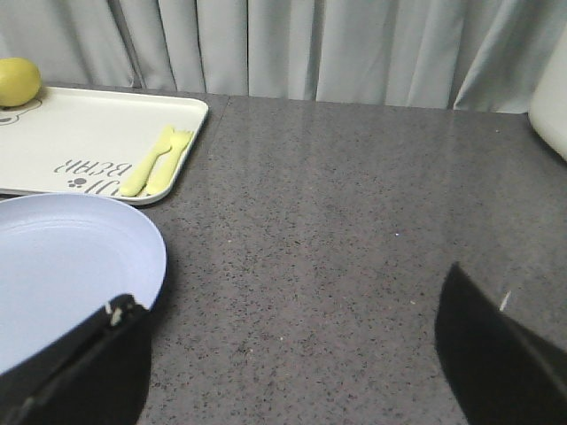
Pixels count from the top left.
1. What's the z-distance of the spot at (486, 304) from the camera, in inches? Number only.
4
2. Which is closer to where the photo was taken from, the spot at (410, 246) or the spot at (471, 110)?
spot at (410, 246)
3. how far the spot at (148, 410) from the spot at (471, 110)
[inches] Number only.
26
